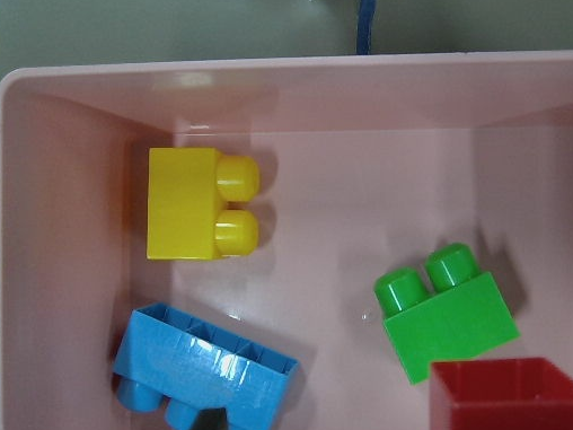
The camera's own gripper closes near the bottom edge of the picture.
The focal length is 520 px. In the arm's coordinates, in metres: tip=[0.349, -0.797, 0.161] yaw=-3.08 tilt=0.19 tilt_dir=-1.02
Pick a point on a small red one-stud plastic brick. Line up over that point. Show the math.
Small red one-stud plastic brick: pixel (513, 424)
Where the gripper would land: (391, 345)
Offset right in the image ≈ 0.032 m
Offset up in the image ≈ 0.008 m (as if seen from straight overhead; perspective puts the point's pixel below the landing spot)
Image right, in the arm's axes = (cos(yaw), sin(yaw)) = (cos(-3.08), sin(-3.08)) = (-0.998, -0.062)
Image up, in the arm's axes = (-sin(yaw), cos(yaw)) = (0.062, -0.998)
Move = offset right * image right + offset up * image up = 0.032 * (-0.998, -0.062) + 0.008 * (0.062, -0.998) = (-0.031, -0.010) m
New position = tip + move = (0.349, -0.797) + (-0.031, -0.010) = (0.318, -0.807) m
Length of the move = sqrt((-0.031)^2 + (-0.010)^2) = 0.033 m
Lined up before moving (within 0.02 m)? 0.033 >= 0.02, so no
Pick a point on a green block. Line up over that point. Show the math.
Green block: pixel (458, 323)
Where the gripper would land: (391, 345)
Offset right in the image ≈ 0.036 m
Offset up in the image ≈ 0.016 m
Image right, in the arm's axes = (cos(yaw), sin(yaw)) = (cos(-3.08), sin(-3.08)) = (-0.998, -0.062)
Image up, in the arm's axes = (-sin(yaw), cos(yaw)) = (0.062, -0.998)
Move = offset right * image right + offset up * image up = 0.036 * (-0.998, -0.062) + 0.016 * (0.062, -0.998) = (-0.035, -0.018) m
New position = tip + move = (0.349, -0.797) + (-0.035, -0.018) = (0.314, -0.815) m
Length of the move = sqrt((-0.035)^2 + (-0.018)^2) = 0.039 m
Lined up before moving (within 0.02 m)? 0.039 >= 0.02, so no
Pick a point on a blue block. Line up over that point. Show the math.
Blue block: pixel (175, 357)
Where the gripper would land: (391, 345)
Offset right in the image ≈ -0.117 m
Offset up in the image ≈ -0.001 m
Image right, in the arm's axes = (cos(yaw), sin(yaw)) = (cos(-3.08), sin(-3.08)) = (-0.998, -0.062)
Image up, in the arm's axes = (-sin(yaw), cos(yaw)) = (0.062, -0.998)
Move = offset right * image right + offset up * image up = -0.117 * (-0.998, -0.062) + (-0.001) * (0.062, -0.998) = (0.117, 0.008) m
New position = tip + move = (0.349, -0.797) + (0.117, 0.008) = (0.466, -0.789) m
Length of the move = sqrt(0.117^2 + 0.008^2) = 0.117 m
Lined up before moving (within 0.02 m)? 0.117 >= 0.02, so no
